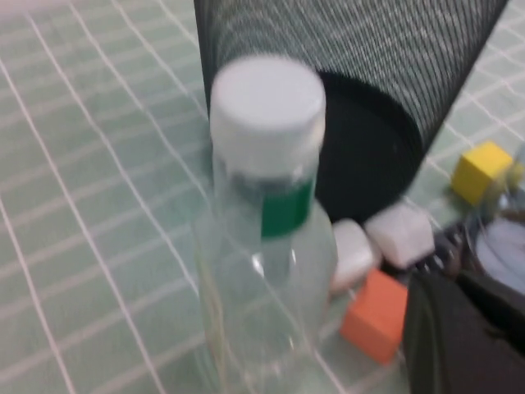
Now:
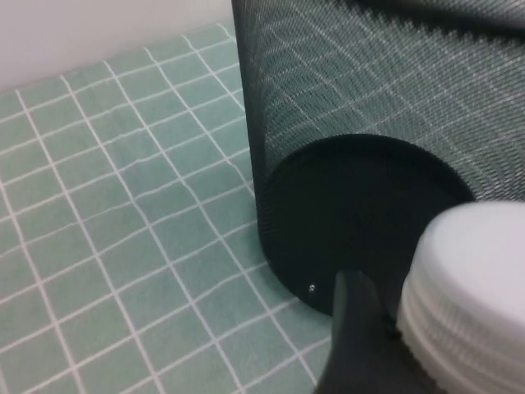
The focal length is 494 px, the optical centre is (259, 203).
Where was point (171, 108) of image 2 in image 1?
[130, 44]
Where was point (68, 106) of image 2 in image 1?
[32, 38]
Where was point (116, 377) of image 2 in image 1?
[69, 267]
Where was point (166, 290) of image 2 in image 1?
[120, 196]
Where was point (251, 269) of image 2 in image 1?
[203, 179]
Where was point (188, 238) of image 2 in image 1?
[143, 153]
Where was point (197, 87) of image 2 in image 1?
[157, 27]
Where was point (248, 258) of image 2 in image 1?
[201, 170]
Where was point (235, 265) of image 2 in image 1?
[187, 174]
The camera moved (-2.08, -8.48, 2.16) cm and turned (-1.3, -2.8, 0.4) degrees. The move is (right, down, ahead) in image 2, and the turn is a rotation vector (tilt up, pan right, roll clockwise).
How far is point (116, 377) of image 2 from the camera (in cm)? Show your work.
In image 1: (69, 267)
Lens distortion: small
Corrected for the turn = (69, 267) rotated by (1.3, 2.8, -0.4) degrees = (97, 256)
Disparity in y = 256 - 377 = -121 px
Pixels from centre = 256 - 203 = 53 px
Depth = (focal length * move down - pixels from centre * move ahead) / disparity = (494 * (-8.48) - 53 * 2.16) / (-121) = (-4189.12 - 114.48) / (-121) = -4303.6 / (-121) = 35.6 cm
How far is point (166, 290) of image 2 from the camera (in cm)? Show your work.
In image 1: (120, 196)
Lens distortion: small
Corrected for the turn = (120, 196) rotated by (1.3, 2.8, -0.4) degrees = (146, 186)
Disparity in y = 186 - 290 = -104 px
Pixels from centre = 186 - 203 = -17 px
Depth = (focal length * move down - pixels from centre * move ahead) / disparity = (494 * (-8.48) - (-17) * 2.16) / (-104) = (-4189.12 - (-36.72)) / (-104) = -4152.4 / (-104) = 39.9 cm
